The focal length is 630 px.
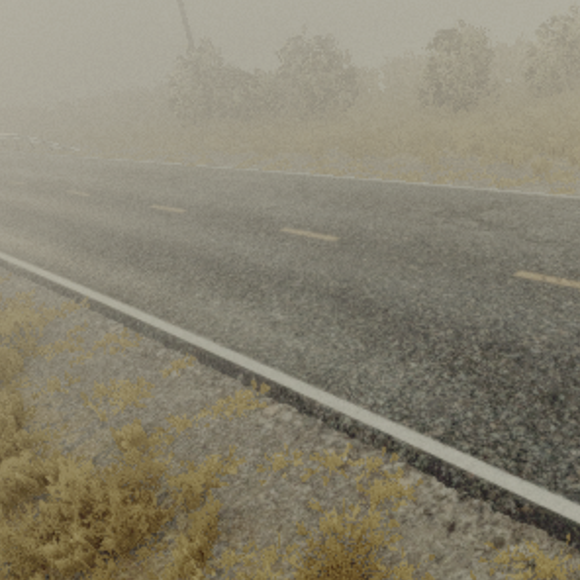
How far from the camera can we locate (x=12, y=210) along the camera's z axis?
21.9m

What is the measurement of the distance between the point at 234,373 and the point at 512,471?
14.4 feet

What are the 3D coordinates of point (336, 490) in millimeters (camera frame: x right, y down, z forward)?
(497, 2056, 6318)

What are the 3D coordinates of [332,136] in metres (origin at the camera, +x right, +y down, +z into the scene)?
(1.59, -5.27, 21.92)

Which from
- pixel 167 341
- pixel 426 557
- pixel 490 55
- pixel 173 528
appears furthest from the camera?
pixel 490 55

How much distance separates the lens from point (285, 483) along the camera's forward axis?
6653 millimetres

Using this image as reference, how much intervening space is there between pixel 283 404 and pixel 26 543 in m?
3.05

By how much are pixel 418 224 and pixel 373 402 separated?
5640 millimetres

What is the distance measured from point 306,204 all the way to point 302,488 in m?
9.41

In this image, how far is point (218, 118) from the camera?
30.6 m

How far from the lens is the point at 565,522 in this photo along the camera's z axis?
4.96 metres

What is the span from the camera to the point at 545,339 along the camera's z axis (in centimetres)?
727

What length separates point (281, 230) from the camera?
1359 cm

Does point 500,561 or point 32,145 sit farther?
point 32,145

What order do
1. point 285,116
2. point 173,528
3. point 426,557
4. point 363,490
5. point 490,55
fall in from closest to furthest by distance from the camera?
point 426,557 → point 363,490 → point 173,528 → point 490,55 → point 285,116

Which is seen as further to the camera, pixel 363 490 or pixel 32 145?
pixel 32 145

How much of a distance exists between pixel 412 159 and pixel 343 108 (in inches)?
397

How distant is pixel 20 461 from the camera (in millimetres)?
7698

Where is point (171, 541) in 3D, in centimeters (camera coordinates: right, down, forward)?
(-112, 249, 634)

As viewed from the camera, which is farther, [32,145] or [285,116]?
[32,145]

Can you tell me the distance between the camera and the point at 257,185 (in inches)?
707

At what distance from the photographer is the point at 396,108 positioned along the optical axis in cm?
2576

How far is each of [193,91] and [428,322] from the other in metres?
24.5
